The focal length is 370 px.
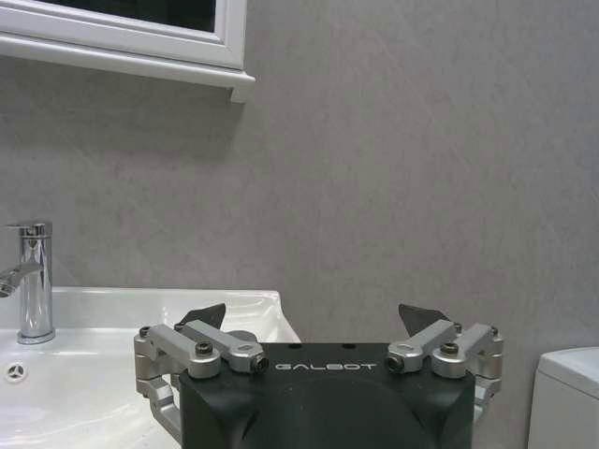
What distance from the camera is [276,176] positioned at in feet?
2.42

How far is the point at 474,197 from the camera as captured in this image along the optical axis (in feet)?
2.80

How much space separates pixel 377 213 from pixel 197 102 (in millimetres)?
431

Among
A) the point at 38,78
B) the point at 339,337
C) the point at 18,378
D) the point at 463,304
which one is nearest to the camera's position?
the point at 18,378

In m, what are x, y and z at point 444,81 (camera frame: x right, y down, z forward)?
(0.334, -0.327, 0.815)

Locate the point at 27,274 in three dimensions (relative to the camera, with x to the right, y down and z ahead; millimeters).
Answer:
(-396, 70, 536)

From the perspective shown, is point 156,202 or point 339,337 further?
point 339,337

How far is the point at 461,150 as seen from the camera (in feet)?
2.75

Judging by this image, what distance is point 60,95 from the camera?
63.0 cm

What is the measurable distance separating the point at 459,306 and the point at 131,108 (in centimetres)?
82.0

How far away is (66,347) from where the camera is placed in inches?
22.30

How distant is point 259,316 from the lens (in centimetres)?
68.9

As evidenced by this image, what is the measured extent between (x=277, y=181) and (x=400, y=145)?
285 millimetres

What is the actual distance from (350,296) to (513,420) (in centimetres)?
56.7

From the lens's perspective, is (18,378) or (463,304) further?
(463,304)

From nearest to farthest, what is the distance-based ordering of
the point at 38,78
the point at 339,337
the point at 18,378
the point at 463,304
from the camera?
1. the point at 18,378
2. the point at 38,78
3. the point at 339,337
4. the point at 463,304

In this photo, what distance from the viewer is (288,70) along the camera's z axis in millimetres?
727

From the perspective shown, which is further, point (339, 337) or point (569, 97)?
point (569, 97)

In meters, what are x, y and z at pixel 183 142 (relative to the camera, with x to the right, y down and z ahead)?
(-0.209, -0.160, 0.687)

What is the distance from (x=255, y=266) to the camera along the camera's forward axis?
2.422 ft

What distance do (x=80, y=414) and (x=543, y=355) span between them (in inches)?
39.71

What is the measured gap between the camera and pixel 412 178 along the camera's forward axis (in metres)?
0.81

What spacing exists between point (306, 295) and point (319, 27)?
54.9 cm
